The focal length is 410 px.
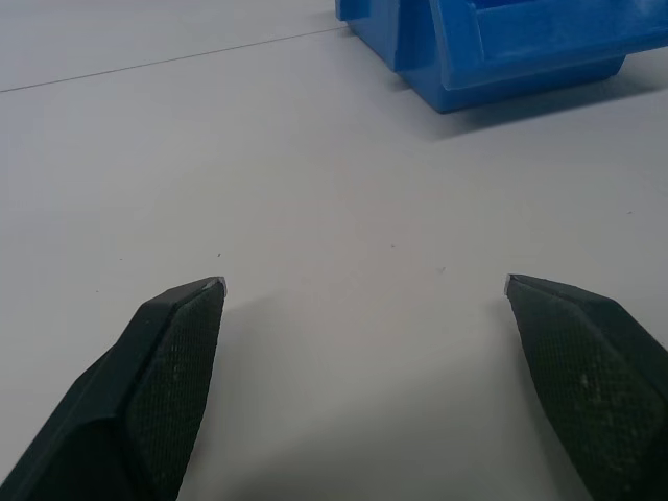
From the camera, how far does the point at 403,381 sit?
3.95 inches

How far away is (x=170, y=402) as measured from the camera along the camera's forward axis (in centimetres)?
6.8

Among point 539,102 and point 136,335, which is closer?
point 136,335

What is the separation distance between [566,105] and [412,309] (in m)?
0.139

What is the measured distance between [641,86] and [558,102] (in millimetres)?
45

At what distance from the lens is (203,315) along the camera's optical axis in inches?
3.38

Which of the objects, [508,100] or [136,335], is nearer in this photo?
[136,335]

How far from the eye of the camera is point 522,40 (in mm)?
154

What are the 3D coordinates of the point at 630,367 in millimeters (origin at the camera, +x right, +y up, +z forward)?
(44, -17, 60)

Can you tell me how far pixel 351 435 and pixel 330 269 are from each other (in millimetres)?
49

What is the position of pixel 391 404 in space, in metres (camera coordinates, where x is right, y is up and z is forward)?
(0.014, -0.036, 0.097)

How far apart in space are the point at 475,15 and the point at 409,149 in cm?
5.4

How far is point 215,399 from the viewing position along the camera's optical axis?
0.098 metres

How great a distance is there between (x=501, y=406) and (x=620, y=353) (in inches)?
1.49

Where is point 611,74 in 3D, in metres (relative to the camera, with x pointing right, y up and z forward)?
(0.135, 0.087, 0.198)

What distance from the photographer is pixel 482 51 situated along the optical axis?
6.00 inches

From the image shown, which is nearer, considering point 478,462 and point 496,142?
point 478,462

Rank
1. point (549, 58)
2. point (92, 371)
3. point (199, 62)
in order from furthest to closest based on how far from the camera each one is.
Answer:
point (199, 62) > point (549, 58) > point (92, 371)

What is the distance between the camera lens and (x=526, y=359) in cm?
9.4

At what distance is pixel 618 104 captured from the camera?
0.185 meters

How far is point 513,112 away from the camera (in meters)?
0.185

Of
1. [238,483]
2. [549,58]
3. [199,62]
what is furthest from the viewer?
[199,62]
